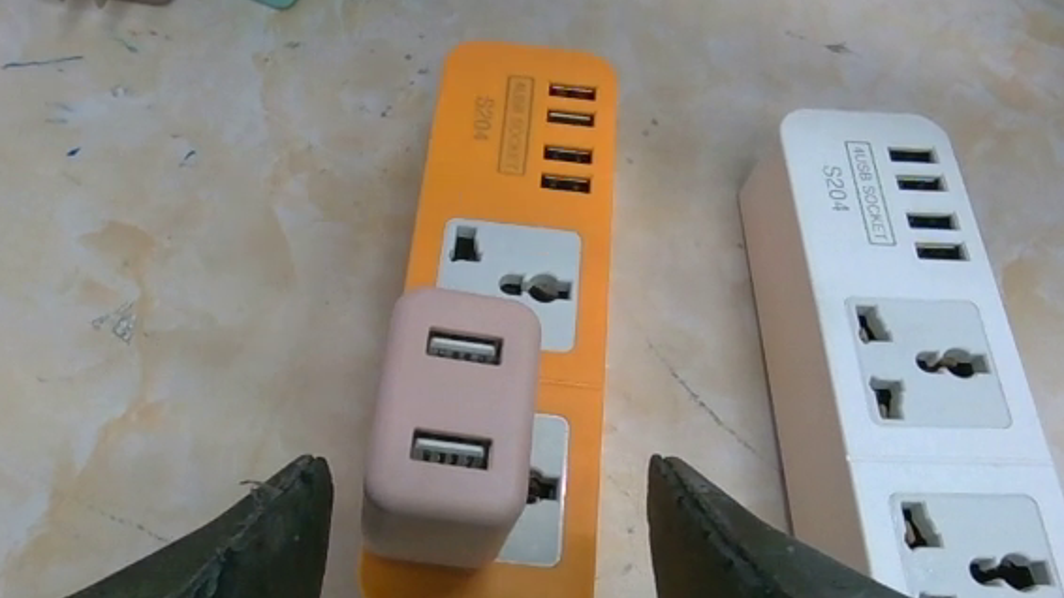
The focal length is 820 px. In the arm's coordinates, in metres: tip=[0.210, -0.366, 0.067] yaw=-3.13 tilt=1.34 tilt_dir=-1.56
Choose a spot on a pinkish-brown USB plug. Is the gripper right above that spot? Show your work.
Pinkish-brown USB plug: pixel (459, 377)
Going straight down, the gripper lands at: (487, 477)
Gap right in the image ~ -0.004 m
Gap up in the image ~ 0.009 m
Image right, in the arm's axes = (cos(yaw), sin(yaw)) = (cos(-3.13), sin(-3.13)) = (-1.000, -0.012)
Image up, in the arm's axes = (-sin(yaw), cos(yaw)) = (0.012, -1.000)
Move = gap right * image right + gap up * image up = -0.004 * (-1.000, -0.012) + 0.009 * (0.012, -1.000) = (0.004, -0.009) m
Goal = tip + move = (0.210, -0.366) + (0.004, -0.009) = (0.214, -0.375) m
Distance to move = sqrt(0.004**2 + (-0.009)**2) = 0.010 m
Lined up (within 0.02 m)? 0.010 < 0.02, so yes
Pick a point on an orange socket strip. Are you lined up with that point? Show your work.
Orange socket strip: pixel (525, 113)
Going straight down, the gripper lands at: (487, 477)
Gap right in the image ~ 0.010 m
Gap up in the image ~ 0.109 m
Image right, in the arm's axes = (cos(yaw), sin(yaw)) = (cos(-3.13), sin(-3.13)) = (-1.000, -0.012)
Image up, in the arm's axes = (-sin(yaw), cos(yaw)) = (0.012, -1.000)
Move = gap right * image right + gap up * image up = 0.010 * (-1.000, -0.012) + 0.109 * (0.012, -1.000) = (-0.009, -0.109) m
Goal = tip + move = (0.210, -0.366) + (-0.009, -0.109) = (0.201, -0.475) m
Distance to move = sqrt((-0.009)**2 + (-0.109)**2) = 0.109 m
Lined up (within 0.02 m)? 0.109 >= 0.02, so no
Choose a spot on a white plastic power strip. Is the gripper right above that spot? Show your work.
White plastic power strip: pixel (920, 467)
Going straight down, the gripper lands at: (487, 477)
Gap right in the image ~ 0.096 m
Gap up in the image ~ 0.012 m
Image right, in the arm's axes = (cos(yaw), sin(yaw)) = (cos(-3.13), sin(-3.13)) = (-1.000, -0.012)
Image up, in the arm's axes = (-sin(yaw), cos(yaw)) = (0.012, -1.000)
Move = gap right * image right + gap up * image up = 0.096 * (-1.000, -0.012) + 0.012 * (0.012, -1.000) = (-0.096, -0.013) m
Goal = tip + move = (0.210, -0.366) + (-0.096, -0.013) = (0.114, -0.379) m
Distance to move = sqrt((-0.096)**2 + (-0.013)**2) = 0.097 m
Lined up (within 0.02 m)? 0.097 >= 0.02, so no
